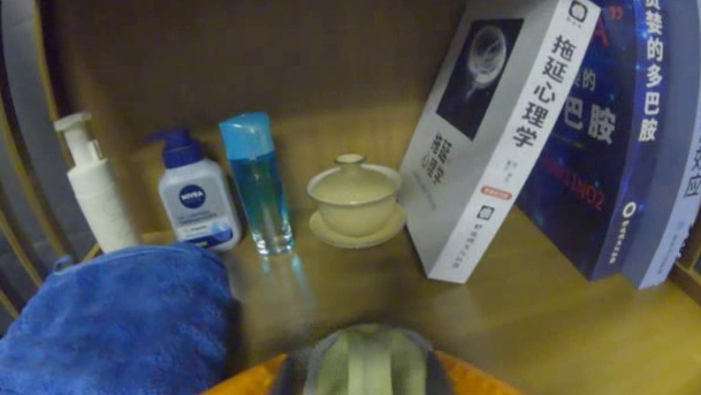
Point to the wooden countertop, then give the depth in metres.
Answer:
[541, 331], 0.211 metres

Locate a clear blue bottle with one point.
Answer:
(257, 181)

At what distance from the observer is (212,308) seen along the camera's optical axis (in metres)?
0.21

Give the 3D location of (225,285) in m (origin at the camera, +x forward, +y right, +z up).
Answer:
(0.246, -0.088, -0.068)

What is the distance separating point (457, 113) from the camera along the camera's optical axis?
28.9 centimetres

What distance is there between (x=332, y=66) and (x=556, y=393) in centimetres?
35.5

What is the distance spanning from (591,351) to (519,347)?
5.0 cm

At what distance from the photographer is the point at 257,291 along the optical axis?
11.29 inches

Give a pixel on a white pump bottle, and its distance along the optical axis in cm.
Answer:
[97, 181], 28.0 cm

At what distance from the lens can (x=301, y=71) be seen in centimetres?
34.5

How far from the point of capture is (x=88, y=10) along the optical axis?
270mm

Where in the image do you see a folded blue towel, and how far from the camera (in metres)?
(109, 337), 0.169 metres

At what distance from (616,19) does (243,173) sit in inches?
11.77

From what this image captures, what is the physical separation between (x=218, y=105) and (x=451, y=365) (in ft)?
1.09

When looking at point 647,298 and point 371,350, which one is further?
point 647,298

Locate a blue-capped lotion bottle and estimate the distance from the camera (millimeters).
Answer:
[197, 192], 312 millimeters

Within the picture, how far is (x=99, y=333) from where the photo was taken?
0.17 metres

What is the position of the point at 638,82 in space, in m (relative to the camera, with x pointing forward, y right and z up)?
(0.169, 0.172, 0.084)

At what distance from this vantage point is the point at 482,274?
0.901 feet

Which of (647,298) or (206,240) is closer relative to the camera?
(647,298)

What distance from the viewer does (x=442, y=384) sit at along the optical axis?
11.1cm

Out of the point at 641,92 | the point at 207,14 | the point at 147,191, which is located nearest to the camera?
the point at 641,92
